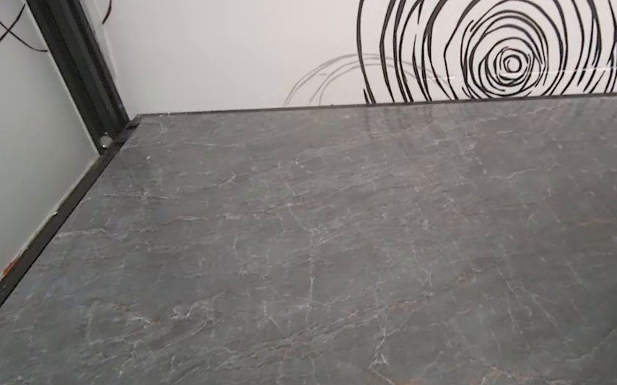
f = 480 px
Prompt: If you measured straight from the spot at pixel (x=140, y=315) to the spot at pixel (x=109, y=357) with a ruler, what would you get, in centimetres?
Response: approximately 2.8 cm

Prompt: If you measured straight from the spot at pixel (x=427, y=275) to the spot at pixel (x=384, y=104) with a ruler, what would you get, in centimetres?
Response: approximately 21.6 cm

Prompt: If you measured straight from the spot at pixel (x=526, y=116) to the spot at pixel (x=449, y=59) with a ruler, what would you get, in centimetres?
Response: approximately 10.8 cm

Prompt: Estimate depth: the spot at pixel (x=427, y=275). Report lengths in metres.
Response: approximately 0.319 m

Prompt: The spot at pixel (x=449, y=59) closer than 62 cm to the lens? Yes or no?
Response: yes

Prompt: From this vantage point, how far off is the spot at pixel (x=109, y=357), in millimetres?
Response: approximately 326 mm

